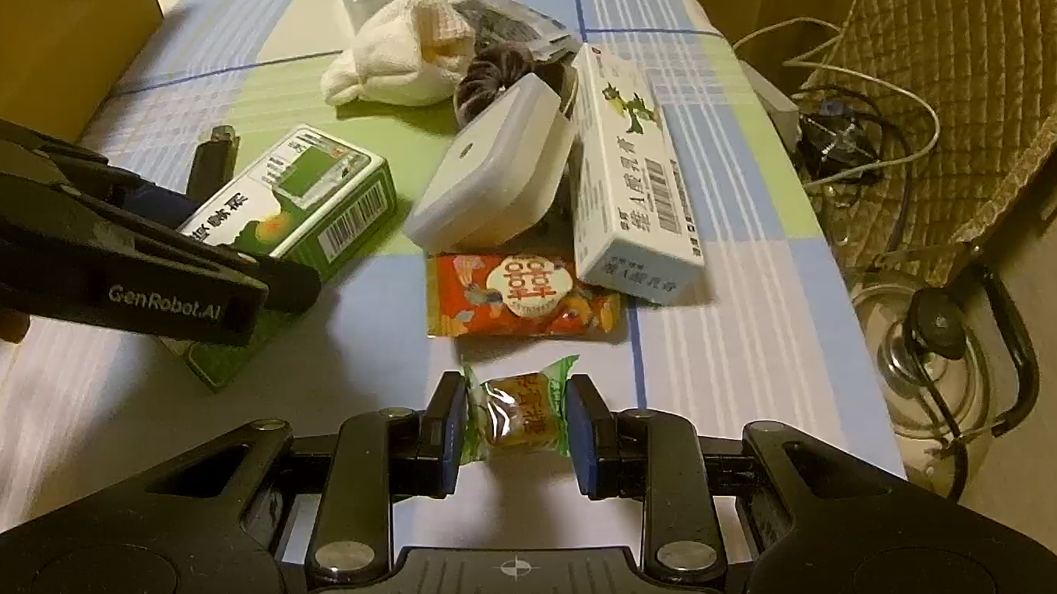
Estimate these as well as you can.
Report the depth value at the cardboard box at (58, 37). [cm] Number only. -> 28.9
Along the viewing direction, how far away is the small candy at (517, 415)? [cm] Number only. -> 14.0
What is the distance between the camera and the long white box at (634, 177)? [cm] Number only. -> 21.2
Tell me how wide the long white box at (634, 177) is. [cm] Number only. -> 4.3
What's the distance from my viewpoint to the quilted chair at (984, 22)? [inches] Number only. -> 17.9
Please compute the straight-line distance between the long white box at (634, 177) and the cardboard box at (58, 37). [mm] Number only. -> 384
